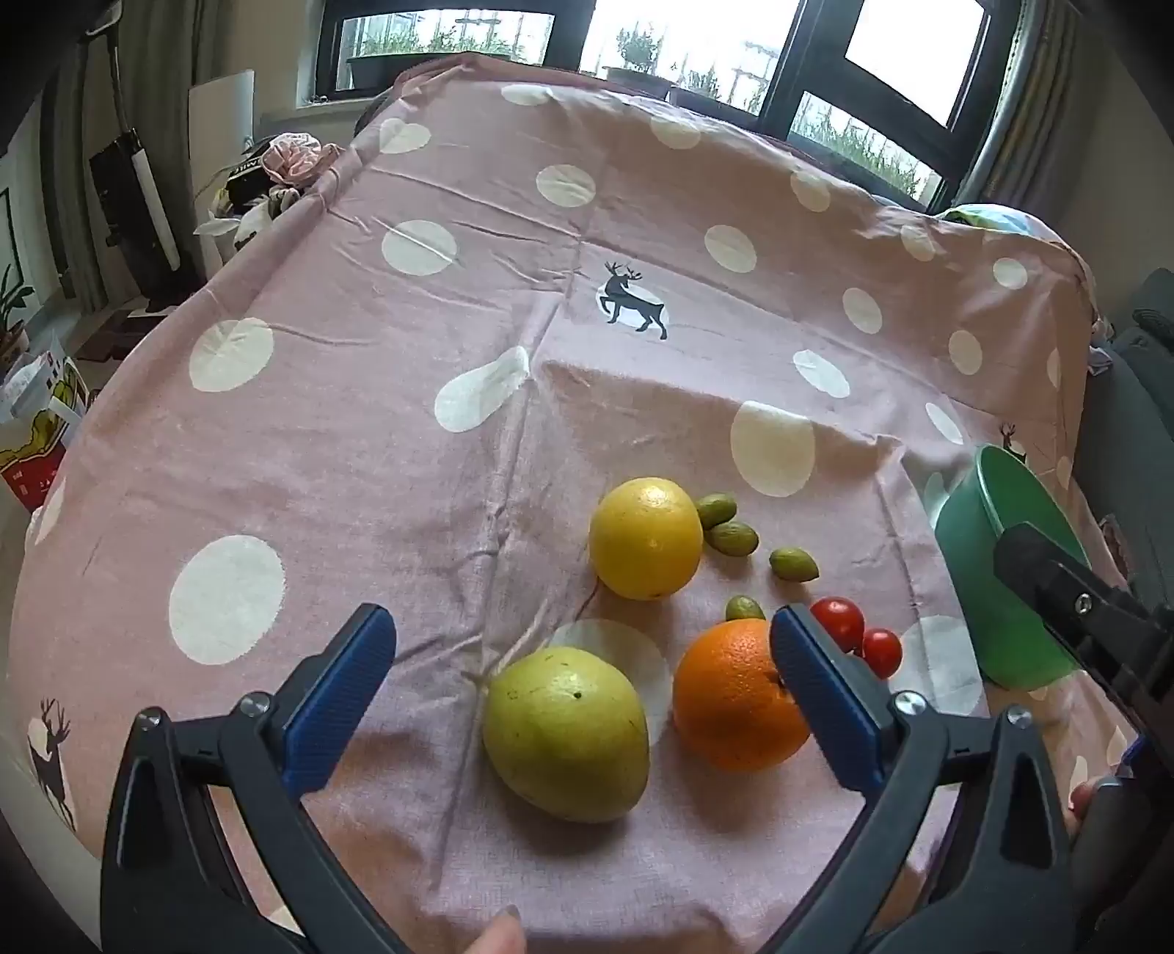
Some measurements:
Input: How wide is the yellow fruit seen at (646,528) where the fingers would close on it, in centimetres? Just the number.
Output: 4.9
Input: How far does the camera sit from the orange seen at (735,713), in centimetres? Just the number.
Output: 13.5
